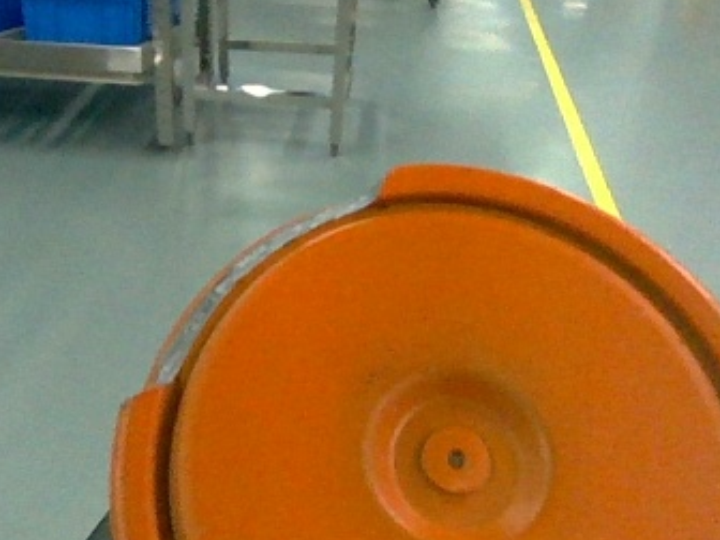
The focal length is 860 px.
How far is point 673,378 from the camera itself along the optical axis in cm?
6.9

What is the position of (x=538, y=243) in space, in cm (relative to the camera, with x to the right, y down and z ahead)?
(1.4, -0.2, 6.9)

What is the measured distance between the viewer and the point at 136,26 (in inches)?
93.40

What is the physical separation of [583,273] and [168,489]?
37mm

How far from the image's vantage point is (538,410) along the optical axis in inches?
2.75

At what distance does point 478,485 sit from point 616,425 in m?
0.01

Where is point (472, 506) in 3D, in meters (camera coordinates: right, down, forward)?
(0.009, 0.019, 0.069)

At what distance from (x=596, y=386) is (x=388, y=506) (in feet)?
0.06

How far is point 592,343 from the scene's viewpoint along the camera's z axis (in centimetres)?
6.9

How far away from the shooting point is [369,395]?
7.0 centimetres

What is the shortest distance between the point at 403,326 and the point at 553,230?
0.55 inches

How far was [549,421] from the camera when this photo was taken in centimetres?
7.0

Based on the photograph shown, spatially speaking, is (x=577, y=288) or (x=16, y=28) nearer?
(x=577, y=288)

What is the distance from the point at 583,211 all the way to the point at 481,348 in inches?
0.53

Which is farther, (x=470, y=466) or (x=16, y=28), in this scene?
(x=16, y=28)

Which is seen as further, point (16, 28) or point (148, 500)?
point (16, 28)

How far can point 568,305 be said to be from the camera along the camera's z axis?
69 mm

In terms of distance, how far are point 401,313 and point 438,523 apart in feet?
0.06

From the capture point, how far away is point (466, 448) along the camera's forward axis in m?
0.07

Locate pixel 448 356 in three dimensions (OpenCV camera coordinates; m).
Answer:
(0.007, 0.007, 0.070)

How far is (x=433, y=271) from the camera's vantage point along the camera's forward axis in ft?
0.23
